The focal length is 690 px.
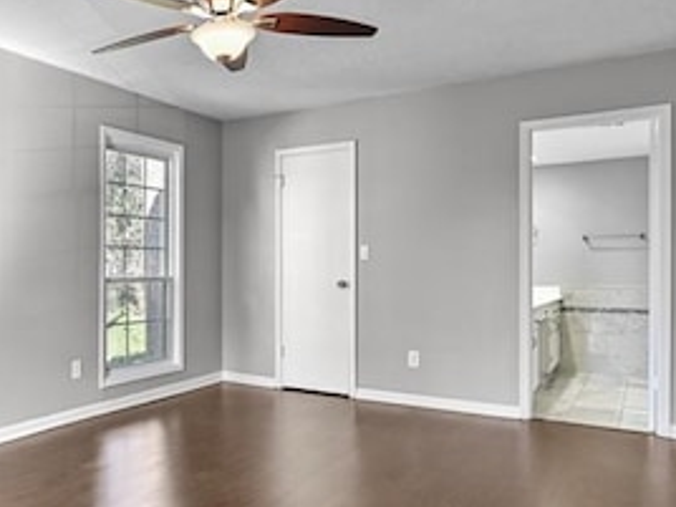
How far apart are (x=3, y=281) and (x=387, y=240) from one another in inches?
121

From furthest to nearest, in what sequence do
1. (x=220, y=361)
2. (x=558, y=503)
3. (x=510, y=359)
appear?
(x=220, y=361) → (x=510, y=359) → (x=558, y=503)

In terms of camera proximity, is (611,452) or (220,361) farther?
(220,361)

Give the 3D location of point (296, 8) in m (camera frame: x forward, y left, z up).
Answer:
(3.72, 0.24, 1.30)

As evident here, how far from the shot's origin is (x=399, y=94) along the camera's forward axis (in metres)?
5.79

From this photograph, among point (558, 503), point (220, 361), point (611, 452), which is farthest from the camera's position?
point (220, 361)

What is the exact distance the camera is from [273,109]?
610 cm

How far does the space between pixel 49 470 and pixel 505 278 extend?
3.49m

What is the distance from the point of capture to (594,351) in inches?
321

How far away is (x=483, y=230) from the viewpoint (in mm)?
5541

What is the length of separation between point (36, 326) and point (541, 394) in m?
4.34

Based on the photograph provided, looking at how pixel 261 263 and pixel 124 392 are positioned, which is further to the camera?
pixel 261 263

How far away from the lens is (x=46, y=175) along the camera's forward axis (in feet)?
14.3

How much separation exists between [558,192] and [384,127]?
360 cm

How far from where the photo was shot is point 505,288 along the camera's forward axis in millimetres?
5451

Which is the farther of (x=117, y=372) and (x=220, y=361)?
(x=220, y=361)

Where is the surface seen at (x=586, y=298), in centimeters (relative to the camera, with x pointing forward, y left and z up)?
(847, -257, -50)

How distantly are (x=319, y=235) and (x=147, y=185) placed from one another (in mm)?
1550

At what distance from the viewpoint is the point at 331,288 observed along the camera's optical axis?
6.06 m

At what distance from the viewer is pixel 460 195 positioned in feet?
18.4

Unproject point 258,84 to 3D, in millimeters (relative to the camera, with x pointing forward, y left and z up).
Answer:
(5213, 622, 1274)

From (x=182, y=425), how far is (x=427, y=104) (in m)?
3.10

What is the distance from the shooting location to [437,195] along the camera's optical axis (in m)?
5.68
